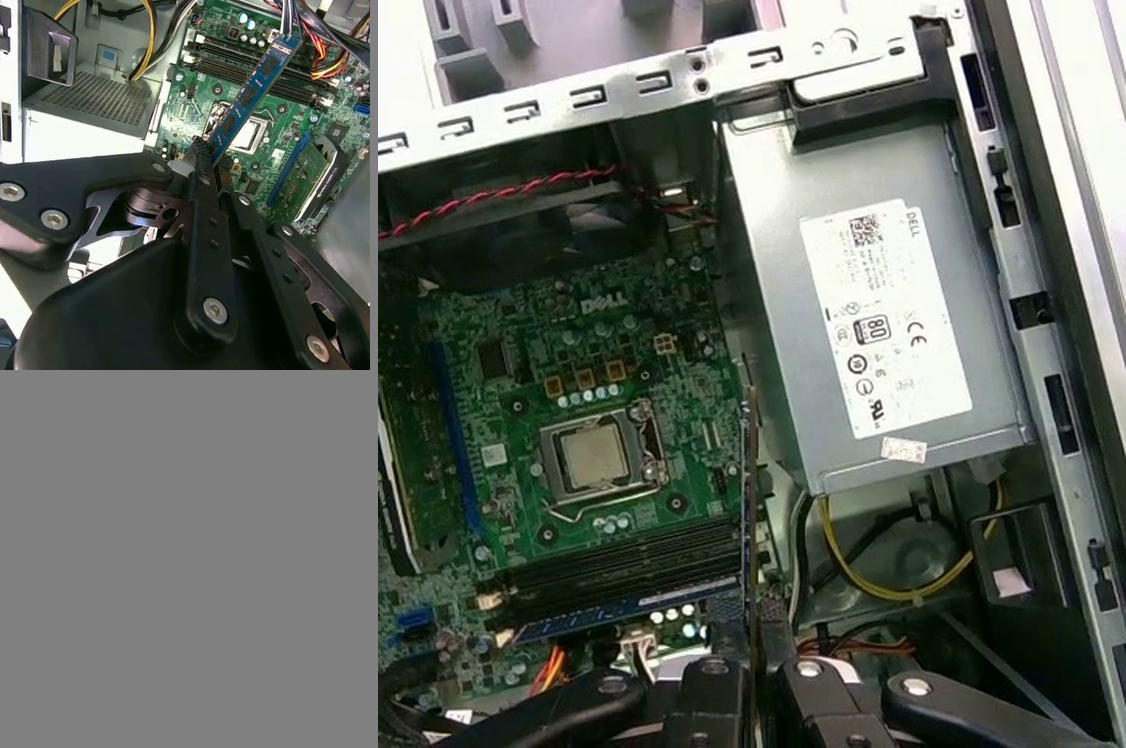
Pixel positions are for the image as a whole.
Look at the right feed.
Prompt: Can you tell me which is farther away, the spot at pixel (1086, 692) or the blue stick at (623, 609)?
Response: My answer is the blue stick at (623, 609).

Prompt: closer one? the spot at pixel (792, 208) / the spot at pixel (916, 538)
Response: The spot at pixel (792, 208) is nearer the lens.

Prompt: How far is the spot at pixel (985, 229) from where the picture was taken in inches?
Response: Somewhere near 8.6in.

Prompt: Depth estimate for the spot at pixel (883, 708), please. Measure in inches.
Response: I'd say 3.8in.

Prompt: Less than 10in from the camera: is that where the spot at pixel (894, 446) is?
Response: yes

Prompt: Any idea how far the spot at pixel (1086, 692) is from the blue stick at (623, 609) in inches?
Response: I get 8.4in.

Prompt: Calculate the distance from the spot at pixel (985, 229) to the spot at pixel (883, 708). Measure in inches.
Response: About 6.7in apart.

